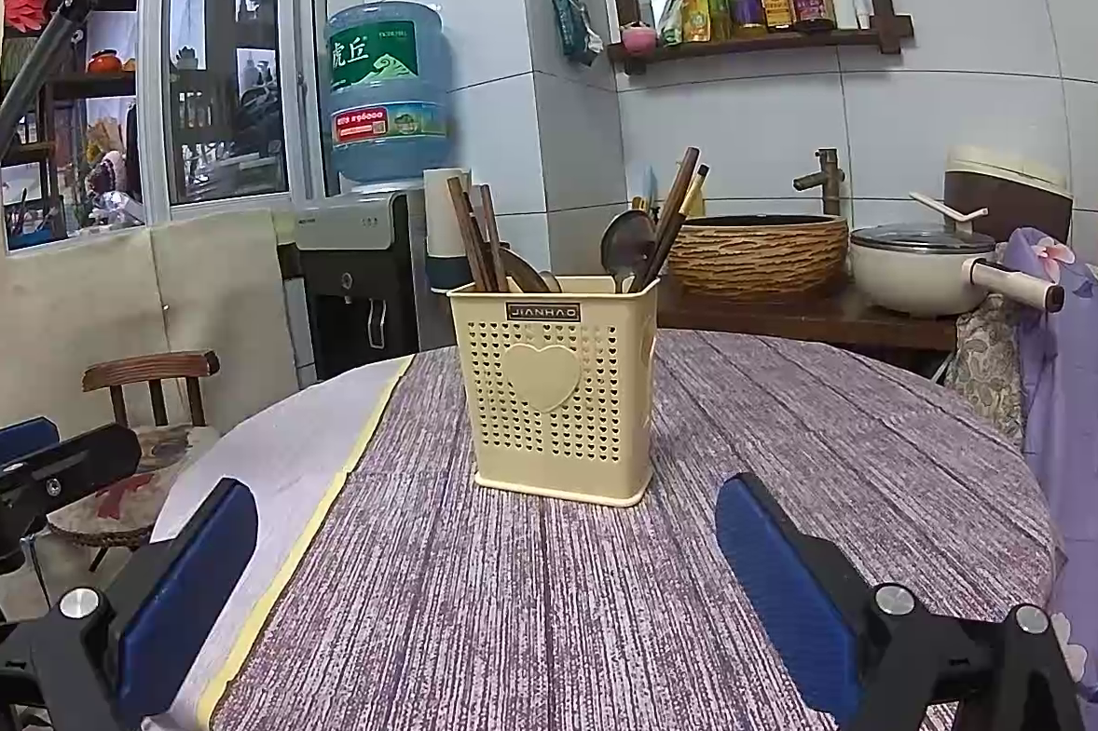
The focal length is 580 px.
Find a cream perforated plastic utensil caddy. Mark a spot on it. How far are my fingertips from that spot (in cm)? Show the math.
Where the fingertips would meet: pixel (489, 475), depth ≈ 12.9 cm
Cream perforated plastic utensil caddy: pixel (557, 372), depth ≈ 38.1 cm
Ahead = object depth - fingertip depth = 38.1 - 12.9 = 25.2 cm
Right of the fingertips ≈ 4.8 cm
Down from the fingertips ≈ 0.1 cm
Straight-line distance = √(ahead² + right² + down²) = √(25.2² + 4.8² + 0.1²) = 25.7 cm
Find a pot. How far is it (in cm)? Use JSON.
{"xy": [904, 267], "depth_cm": 70.2}
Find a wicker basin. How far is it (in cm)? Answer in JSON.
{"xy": [723, 255], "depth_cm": 92.5}
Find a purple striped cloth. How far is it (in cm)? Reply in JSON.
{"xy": [527, 709], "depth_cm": 21.5}
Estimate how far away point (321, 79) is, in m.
1.282
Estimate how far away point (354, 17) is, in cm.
103.5
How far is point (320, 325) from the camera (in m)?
1.244
